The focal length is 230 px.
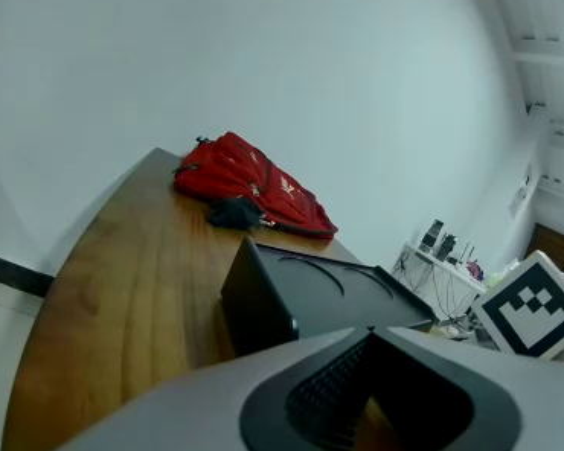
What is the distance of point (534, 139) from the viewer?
1.368 metres

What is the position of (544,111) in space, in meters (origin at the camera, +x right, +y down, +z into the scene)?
(2.751, -1.324, 1.275)

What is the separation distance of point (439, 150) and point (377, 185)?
0.562 meters

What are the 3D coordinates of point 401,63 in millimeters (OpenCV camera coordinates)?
(526, -811, 873)

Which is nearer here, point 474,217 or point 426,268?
point 426,268

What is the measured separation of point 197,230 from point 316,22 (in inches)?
34.25

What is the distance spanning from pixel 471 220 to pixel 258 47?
230.1 cm

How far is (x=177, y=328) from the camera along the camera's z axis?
213 mm

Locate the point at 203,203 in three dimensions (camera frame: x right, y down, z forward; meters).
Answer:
(-0.177, -0.048, 0.536)

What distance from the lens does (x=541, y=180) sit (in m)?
2.341

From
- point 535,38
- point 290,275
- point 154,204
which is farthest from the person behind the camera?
point 535,38

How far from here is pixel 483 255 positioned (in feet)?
5.927

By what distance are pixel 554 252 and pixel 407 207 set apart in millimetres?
5328

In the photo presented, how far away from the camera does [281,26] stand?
0.698m

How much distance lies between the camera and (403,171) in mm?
1170

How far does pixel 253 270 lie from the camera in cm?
21.9

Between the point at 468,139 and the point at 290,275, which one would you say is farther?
the point at 468,139

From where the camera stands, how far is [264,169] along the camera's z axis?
684 mm

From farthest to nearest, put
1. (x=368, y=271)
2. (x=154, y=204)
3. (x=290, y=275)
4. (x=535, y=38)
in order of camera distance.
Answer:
(x=535, y=38)
(x=154, y=204)
(x=368, y=271)
(x=290, y=275)

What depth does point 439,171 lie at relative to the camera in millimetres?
1283

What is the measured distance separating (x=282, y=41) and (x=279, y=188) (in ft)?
1.848

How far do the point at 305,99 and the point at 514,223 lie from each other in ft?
9.655

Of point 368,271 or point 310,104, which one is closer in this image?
point 368,271
